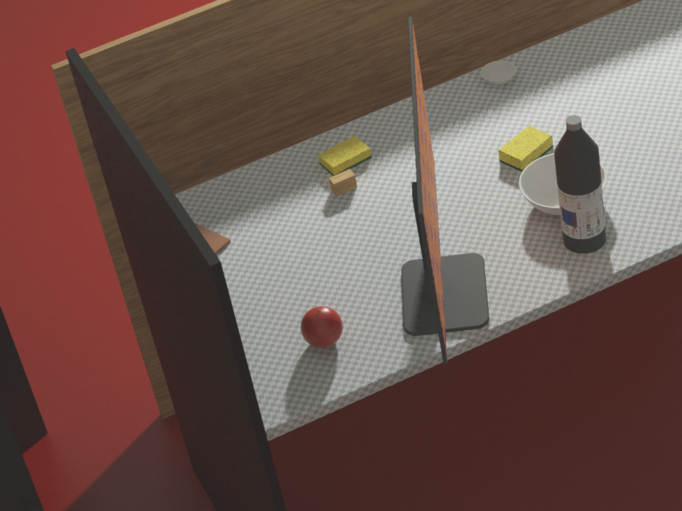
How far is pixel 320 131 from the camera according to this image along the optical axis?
4.586 meters

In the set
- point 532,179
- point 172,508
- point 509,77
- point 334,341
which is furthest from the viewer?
point 172,508

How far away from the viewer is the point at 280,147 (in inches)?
179.54

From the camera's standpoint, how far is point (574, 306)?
16.309ft

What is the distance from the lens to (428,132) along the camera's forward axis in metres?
3.845

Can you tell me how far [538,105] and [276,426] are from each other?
3.497 feet

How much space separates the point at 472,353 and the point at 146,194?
147.1cm

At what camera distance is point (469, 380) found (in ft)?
15.844

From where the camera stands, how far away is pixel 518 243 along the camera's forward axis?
391.9 centimetres

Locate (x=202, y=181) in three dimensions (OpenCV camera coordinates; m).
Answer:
(-0.327, -0.176, 4.516)

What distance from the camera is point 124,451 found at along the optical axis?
15.845ft

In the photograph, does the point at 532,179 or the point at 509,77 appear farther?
the point at 509,77

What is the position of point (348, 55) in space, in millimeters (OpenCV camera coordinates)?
(18, -473, 4492)

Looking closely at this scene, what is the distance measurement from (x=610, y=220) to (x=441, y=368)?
1057 mm

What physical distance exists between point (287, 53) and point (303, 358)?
937 mm

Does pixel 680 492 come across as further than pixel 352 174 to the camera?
Yes

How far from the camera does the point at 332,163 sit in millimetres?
4167
